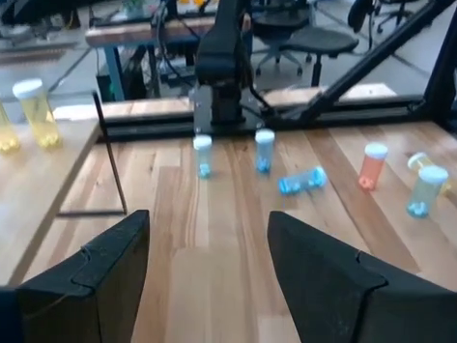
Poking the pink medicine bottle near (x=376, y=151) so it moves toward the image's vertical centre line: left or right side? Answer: right
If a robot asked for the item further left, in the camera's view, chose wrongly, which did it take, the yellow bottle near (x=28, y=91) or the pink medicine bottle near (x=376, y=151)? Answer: the pink medicine bottle
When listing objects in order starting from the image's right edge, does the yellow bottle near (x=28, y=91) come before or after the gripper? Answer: after
